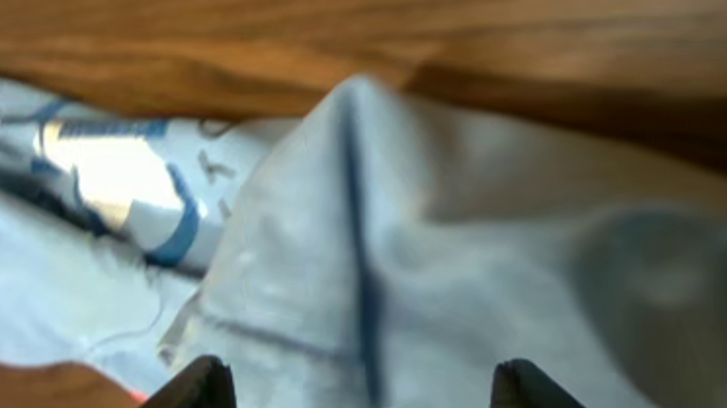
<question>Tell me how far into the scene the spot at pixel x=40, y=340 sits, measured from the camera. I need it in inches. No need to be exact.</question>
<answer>roughly 11 in</answer>
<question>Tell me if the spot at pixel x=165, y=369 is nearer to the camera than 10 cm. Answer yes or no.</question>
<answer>no</answer>
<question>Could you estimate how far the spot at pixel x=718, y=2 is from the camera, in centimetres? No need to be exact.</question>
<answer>roughly 13 cm</answer>
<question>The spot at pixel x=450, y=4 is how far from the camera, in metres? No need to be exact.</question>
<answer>roughly 0.16 m</answer>
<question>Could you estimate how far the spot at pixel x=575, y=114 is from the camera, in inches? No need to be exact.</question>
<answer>roughly 6 in</answer>
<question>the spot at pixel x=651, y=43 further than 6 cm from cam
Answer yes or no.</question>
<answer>yes</answer>
